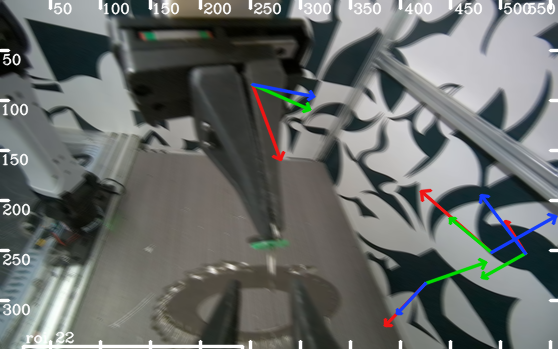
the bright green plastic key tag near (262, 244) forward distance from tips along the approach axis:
2.0 centimetres
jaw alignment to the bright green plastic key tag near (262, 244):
left 0.1 centimetres, up 0.7 centimetres
